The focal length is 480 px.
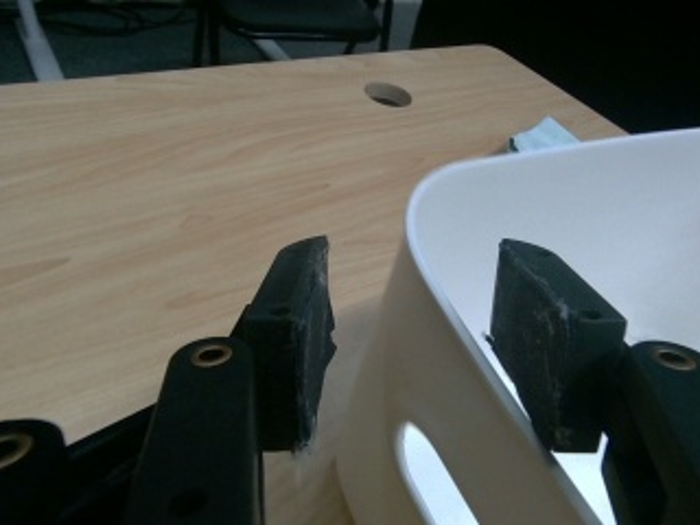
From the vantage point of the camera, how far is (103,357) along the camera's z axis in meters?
0.232

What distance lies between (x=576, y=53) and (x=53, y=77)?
141.5 centimetres

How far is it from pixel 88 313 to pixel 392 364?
18.7 cm

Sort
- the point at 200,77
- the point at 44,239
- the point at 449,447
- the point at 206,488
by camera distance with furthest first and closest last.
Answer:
the point at 200,77, the point at 44,239, the point at 449,447, the point at 206,488

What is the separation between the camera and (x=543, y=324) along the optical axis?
3.14 inches

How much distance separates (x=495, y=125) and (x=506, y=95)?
8.6 centimetres

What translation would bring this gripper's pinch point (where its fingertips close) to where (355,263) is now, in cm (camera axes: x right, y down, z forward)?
(-1.1, -0.7, 19.3)

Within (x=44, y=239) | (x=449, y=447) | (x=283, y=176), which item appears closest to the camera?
(x=449, y=447)

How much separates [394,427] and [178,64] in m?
1.792

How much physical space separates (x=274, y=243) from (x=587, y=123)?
0.416 meters

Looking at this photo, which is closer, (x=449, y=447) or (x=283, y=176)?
(x=449, y=447)

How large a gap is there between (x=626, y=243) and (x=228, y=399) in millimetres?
223

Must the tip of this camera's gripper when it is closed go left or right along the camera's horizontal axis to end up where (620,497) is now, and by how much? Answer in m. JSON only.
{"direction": "right", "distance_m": 0.024}

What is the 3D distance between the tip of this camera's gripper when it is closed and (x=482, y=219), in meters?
0.068

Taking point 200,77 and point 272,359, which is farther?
point 200,77

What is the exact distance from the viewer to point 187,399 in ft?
0.205

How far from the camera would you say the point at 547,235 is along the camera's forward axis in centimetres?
19.2

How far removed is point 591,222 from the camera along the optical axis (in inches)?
7.89

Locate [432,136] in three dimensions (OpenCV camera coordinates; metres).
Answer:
(0.077, -0.117, 0.440)

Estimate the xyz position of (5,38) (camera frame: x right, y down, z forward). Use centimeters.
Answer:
(-110.5, -72.1, 156.4)

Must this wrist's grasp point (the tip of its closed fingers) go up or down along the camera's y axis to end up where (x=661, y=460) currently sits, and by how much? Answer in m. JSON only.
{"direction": "down", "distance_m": 0.016}

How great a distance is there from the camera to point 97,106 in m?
0.374

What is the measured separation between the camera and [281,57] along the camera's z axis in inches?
67.61

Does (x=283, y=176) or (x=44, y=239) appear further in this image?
(x=283, y=176)

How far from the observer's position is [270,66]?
0.474 metres

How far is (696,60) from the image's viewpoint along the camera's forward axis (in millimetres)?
754

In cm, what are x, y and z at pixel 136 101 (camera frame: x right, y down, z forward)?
(-17.1, -12.9, 38.7)
